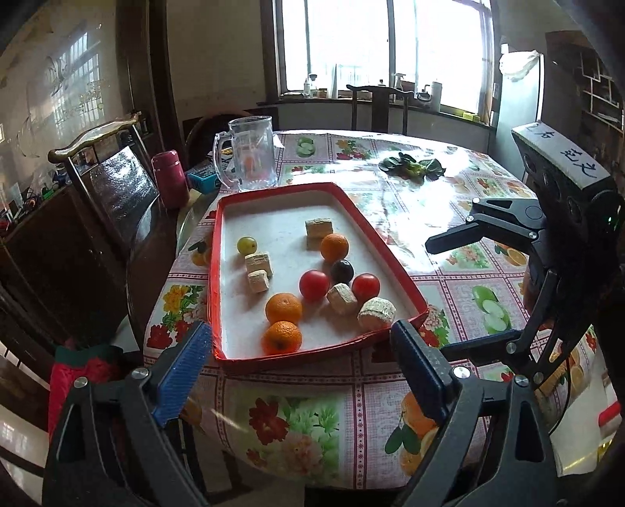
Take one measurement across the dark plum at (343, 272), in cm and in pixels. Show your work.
Real size ≈ 2.7 cm
Edge pixels: (330, 272), (354, 272)
Apparent size = 354 - 330 = 24 px
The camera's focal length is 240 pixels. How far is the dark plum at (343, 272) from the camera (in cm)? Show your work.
Distance from the camera = focal length · real size / apparent size = 240 · 2.7 / 24 = 27.0 cm
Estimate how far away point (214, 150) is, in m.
0.361
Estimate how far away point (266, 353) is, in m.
0.197
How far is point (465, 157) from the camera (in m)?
0.581
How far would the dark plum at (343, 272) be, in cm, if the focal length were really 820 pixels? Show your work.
Distance from the camera = focal length · real size / apparent size = 820 · 2.7 / 24 = 92.2 cm
